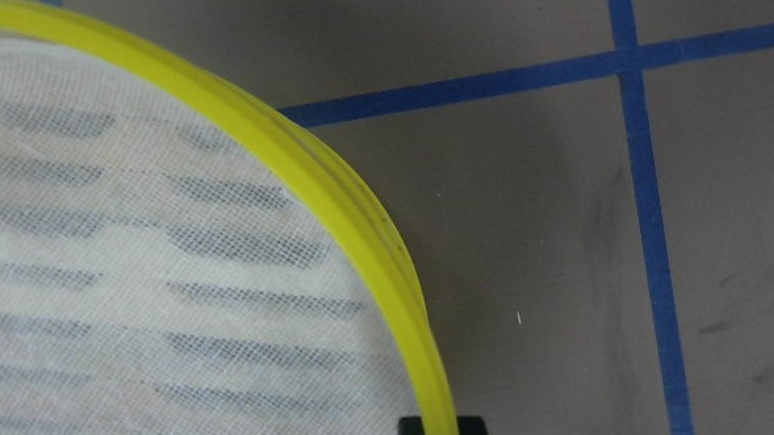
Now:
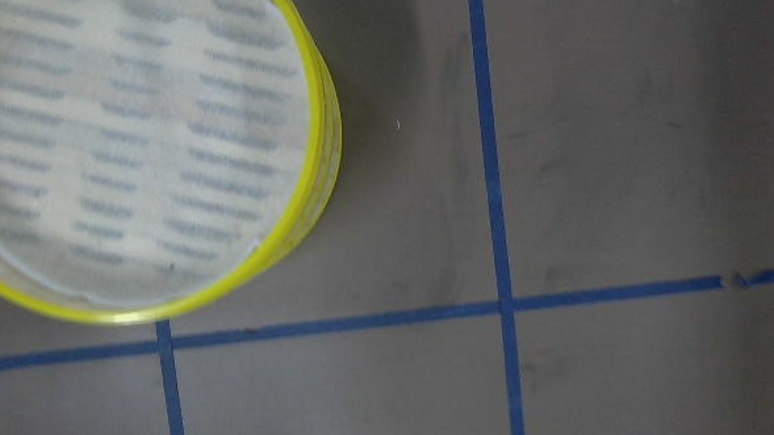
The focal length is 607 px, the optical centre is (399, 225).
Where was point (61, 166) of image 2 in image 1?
out of view
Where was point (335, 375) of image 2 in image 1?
out of view
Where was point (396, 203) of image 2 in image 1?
out of view
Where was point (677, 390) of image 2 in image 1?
out of view
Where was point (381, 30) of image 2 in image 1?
[485, 170]
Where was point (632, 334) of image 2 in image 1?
out of view
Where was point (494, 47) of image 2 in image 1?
[671, 188]
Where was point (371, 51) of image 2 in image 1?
[469, 205]
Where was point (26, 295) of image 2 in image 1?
out of view
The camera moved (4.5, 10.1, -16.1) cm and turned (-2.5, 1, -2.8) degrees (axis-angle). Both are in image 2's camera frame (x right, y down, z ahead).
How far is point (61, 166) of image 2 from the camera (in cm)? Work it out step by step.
Match in image 1: out of view, so can't triangulate
Depth ≈ 33.6 cm
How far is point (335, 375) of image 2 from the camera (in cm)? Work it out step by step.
Match in image 1: out of view, so can't triangulate
Depth ≈ 43.5 cm
